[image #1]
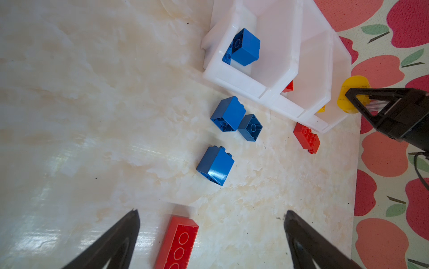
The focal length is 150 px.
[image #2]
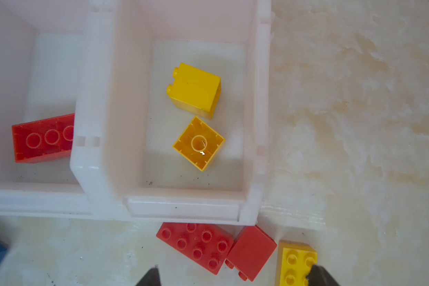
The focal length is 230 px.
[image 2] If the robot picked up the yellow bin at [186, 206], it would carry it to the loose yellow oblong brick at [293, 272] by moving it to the right in the frame.
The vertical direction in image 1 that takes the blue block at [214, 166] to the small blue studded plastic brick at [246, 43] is up.
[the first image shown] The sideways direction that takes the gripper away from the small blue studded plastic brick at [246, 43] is left.
